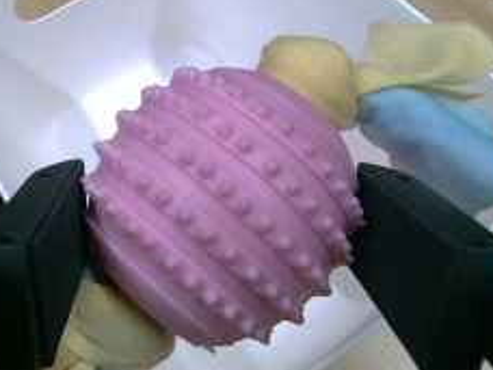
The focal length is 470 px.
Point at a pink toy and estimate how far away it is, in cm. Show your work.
Pixel: (221, 185)
Opposite edges: (132, 295), (317, 110)
Size in the image = √((317 - 132)² + (295 - 110)²) = 262 px
Physical size ≈ 4.8 cm
Depth = focal length · physical size / size in the image = 470 · 4.8 / 262 = 8.6 cm
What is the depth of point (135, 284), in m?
0.083
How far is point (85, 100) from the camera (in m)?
0.367
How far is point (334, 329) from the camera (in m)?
0.259
